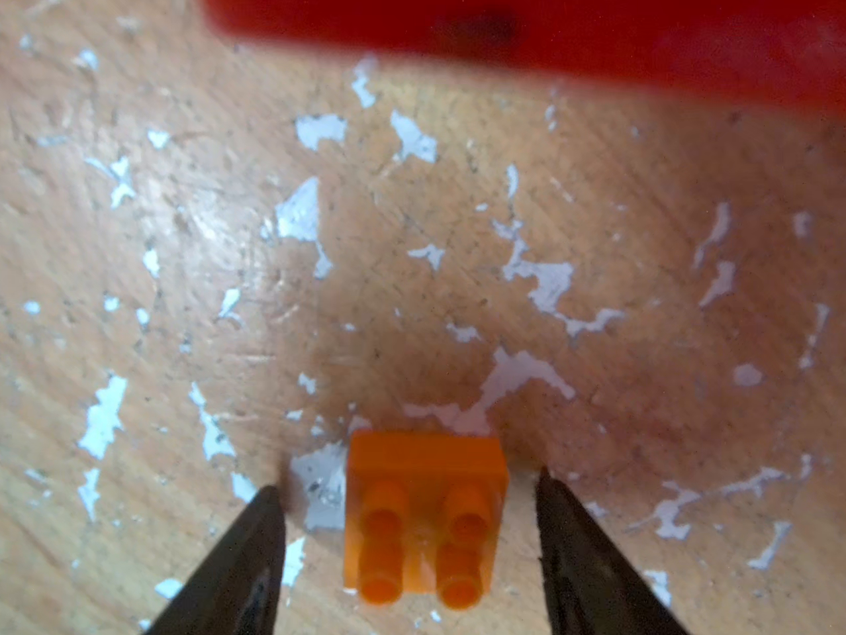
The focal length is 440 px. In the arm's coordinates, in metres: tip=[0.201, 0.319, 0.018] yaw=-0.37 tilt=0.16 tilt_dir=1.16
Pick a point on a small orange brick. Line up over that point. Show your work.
Small orange brick: at (426, 519)
Spot straight below the gripper: (414, 507)
Offset right in the image ~ 0.002 m
Offset up in the image ~ 0.003 m
Image right, in the arm's axes = (cos(yaw), sin(yaw)) = (cos(-0.37), sin(-0.37)) = (0.932, -0.362)
Image up, in the arm's axes = (-sin(yaw), cos(yaw)) = (0.362, 0.932)
Move = offset right * image right + offset up * image up = 0.002 * (0.932, -0.362) + 0.003 * (0.362, 0.932) = (0.003, 0.002) m
Target = tip + move = (0.201, 0.319) + (0.003, 0.002) = (0.204, 0.321) m
Distance to move = sqrt(0.003**2 + 0.002**2) = 0.004 m
Lined up before the move (within 0.02 m)? 0.004 < 0.02, so yes
